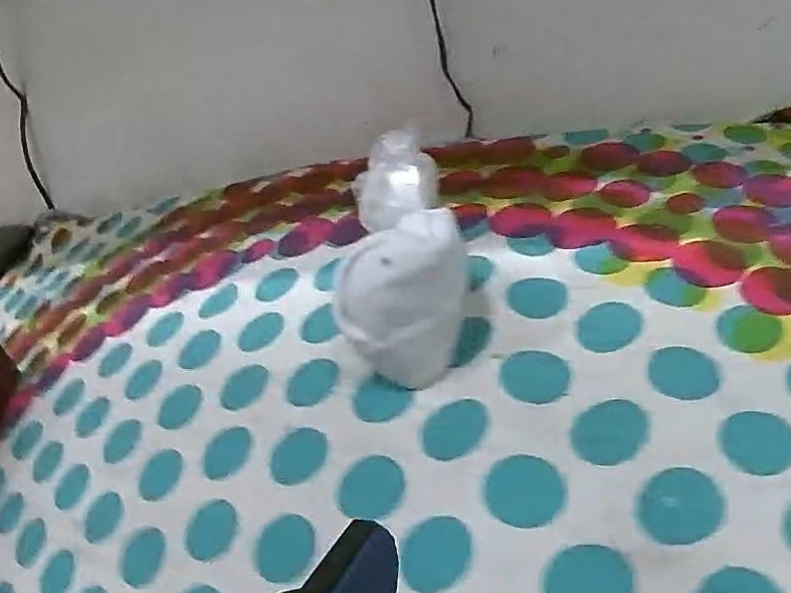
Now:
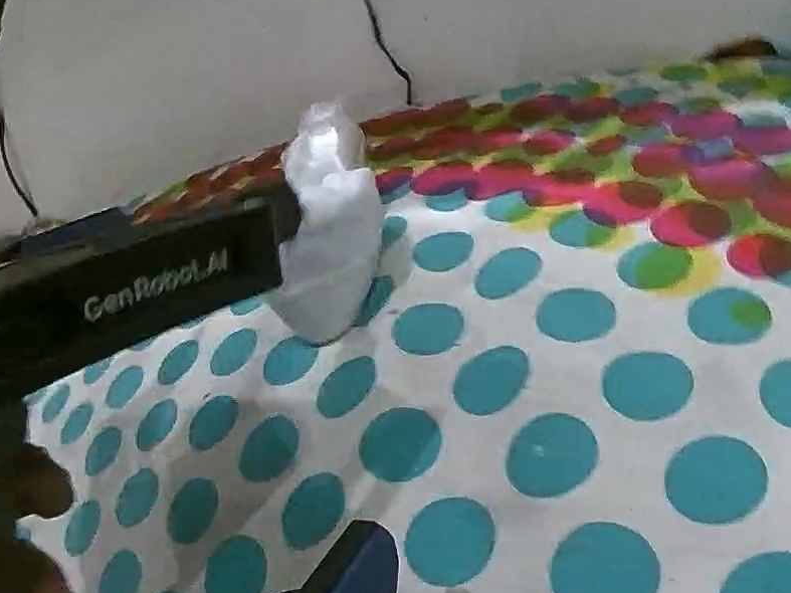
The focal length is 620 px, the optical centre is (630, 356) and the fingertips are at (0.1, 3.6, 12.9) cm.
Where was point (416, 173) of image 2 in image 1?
[491, 212]
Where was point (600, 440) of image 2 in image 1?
[707, 490]
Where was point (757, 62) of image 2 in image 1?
out of view
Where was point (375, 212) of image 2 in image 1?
[460, 254]
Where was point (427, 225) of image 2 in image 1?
[515, 269]
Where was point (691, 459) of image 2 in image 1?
out of view
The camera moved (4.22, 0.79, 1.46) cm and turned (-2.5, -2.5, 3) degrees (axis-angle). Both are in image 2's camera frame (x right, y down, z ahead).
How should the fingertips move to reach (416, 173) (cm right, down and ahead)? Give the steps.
Same point in image 1: (491, 212)
Lens distortion: too large to triangulate
Estimated depth ≈ 26.7 cm
Right of the camera ≈ -9.9 cm
Down from the camera ≈ -8.5 cm
Offset = (right, down, depth) - fingertips = (-9.9, -8.5, 26.7) - (0.1, 3.6, 12.9) = (-10.0, -12.1, 13.8) cm
If I closed now, would that point be between the fingertips? no
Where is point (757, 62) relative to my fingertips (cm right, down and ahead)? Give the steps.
Same point in image 1: out of view, so can't triangulate
Estimated depth ≈ 30.0 cm
Right of the camera ≈ 6.8 cm
Down from the camera ≈ -15.7 cm
Offset = (right, down, depth) - fingertips = (6.8, -15.7, 30.0) - (0.1, 3.6, 12.9) = (6.7, -19.3, 17.1) cm
If I closed now, would that point be between the fingertips? no
